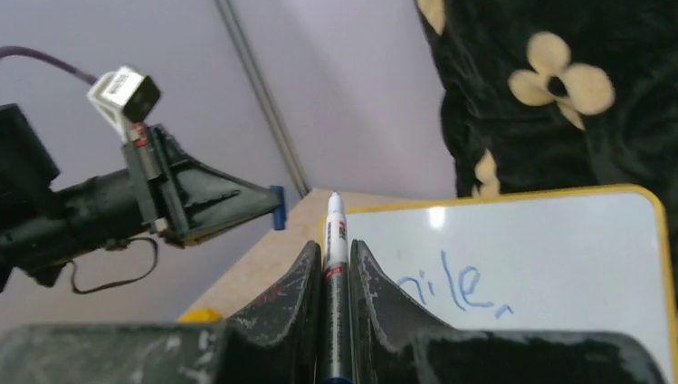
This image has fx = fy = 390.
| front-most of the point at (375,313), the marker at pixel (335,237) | the point at (375,313) |
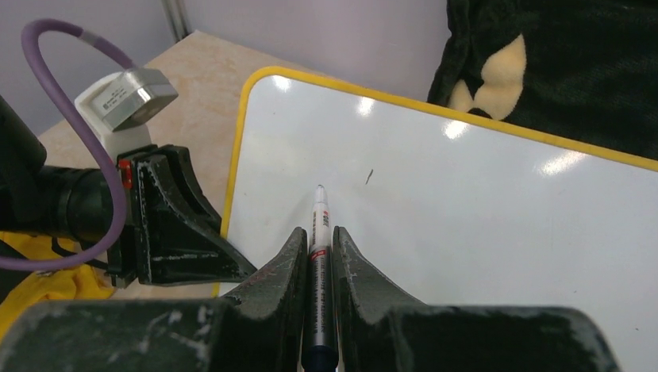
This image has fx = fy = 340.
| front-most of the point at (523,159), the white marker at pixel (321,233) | the white marker at pixel (321,233) |
